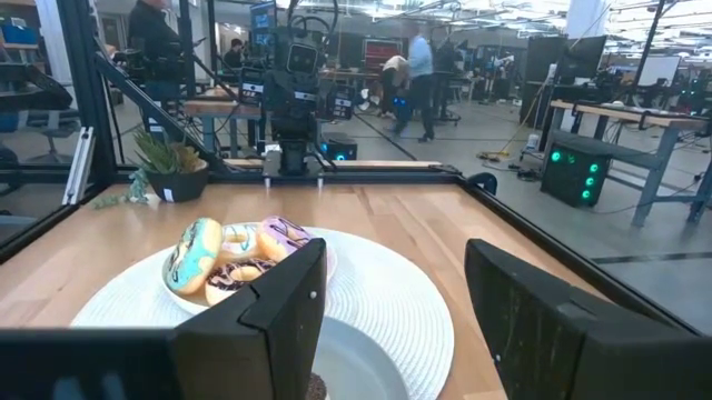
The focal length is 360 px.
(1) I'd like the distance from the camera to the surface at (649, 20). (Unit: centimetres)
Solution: 350.8 cm
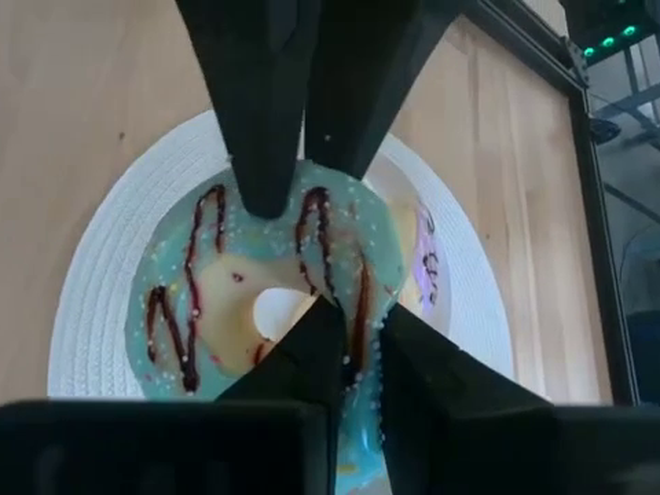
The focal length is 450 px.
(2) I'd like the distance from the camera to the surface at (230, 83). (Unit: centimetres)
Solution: 9.6 cm
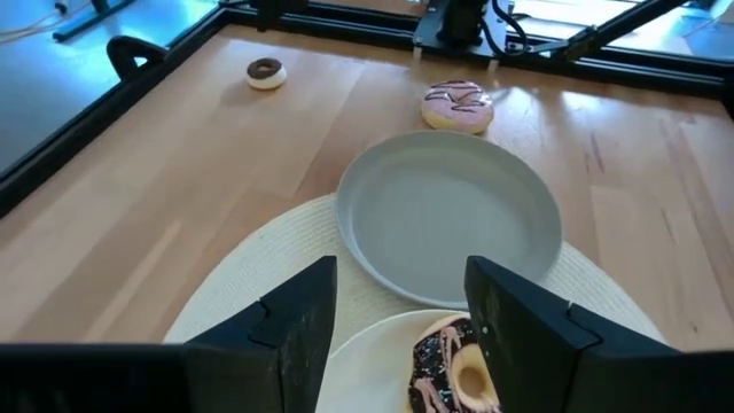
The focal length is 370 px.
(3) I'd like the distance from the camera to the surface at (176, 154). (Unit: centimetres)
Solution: 40.5 cm
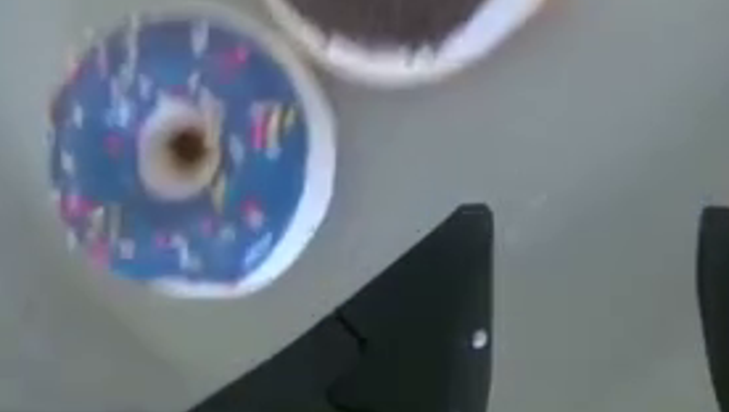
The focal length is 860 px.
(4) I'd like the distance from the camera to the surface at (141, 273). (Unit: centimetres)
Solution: 15.5 cm
